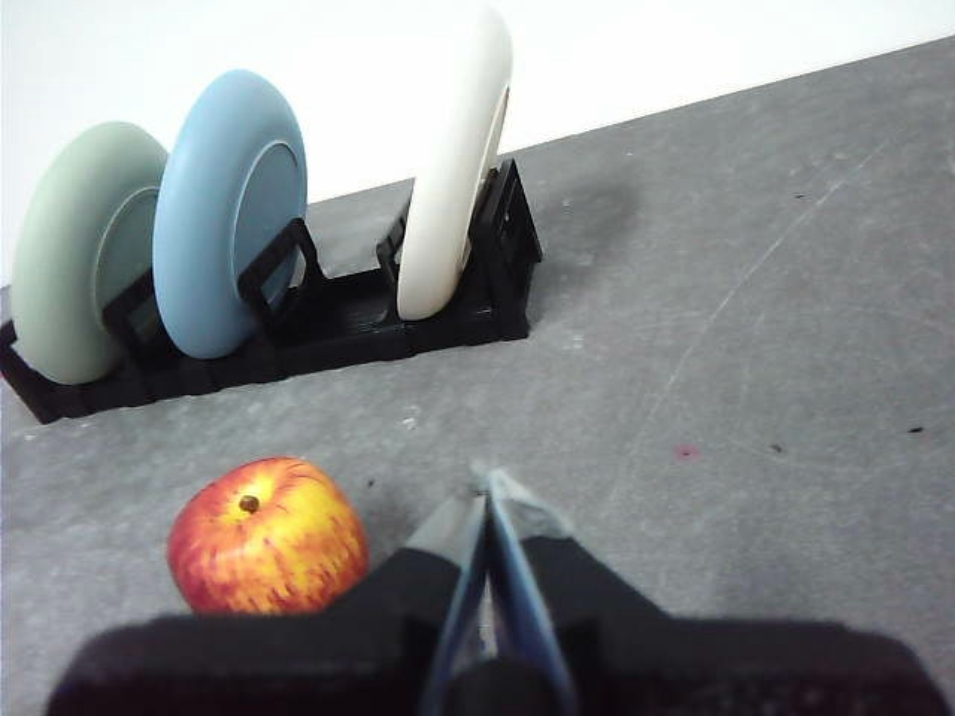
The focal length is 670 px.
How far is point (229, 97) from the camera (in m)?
0.392
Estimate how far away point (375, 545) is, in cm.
31.3
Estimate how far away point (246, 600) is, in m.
0.239
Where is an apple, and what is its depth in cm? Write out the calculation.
Location: (266, 537)
Edges: (169, 535), (364, 535)
Size in pixels = 364 - 169 = 195 px
Actual size ~ 7.3 cm
Distance from the camera = focal length * actual size / size in pixels = 670 * 7.3 / 195 = 25.1 cm
